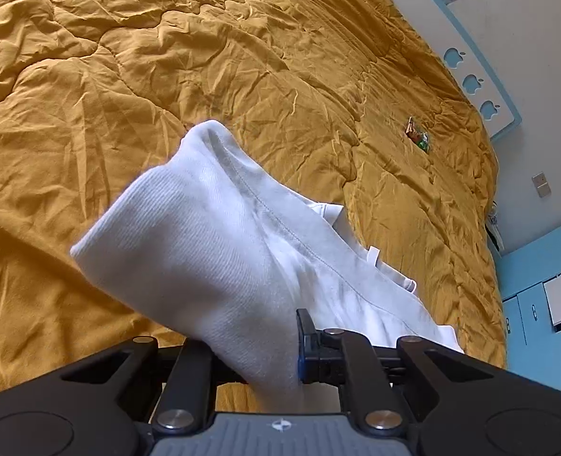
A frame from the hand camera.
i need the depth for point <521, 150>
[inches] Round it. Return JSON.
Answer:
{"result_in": 68}
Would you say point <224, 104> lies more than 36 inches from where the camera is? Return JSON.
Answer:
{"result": false}
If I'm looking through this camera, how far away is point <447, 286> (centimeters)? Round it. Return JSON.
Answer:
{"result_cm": 62}
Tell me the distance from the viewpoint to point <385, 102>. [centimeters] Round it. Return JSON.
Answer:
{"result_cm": 106}
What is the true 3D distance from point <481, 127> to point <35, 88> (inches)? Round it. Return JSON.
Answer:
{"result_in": 72}
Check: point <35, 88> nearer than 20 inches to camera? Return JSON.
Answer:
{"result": true}
